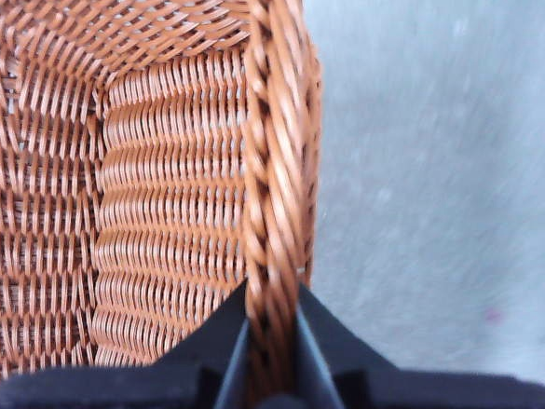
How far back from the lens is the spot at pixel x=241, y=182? About 20.2 cm.
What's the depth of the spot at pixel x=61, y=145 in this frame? Depth: 25.5 cm.
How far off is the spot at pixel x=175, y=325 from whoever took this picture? I'd say 21.8 cm.
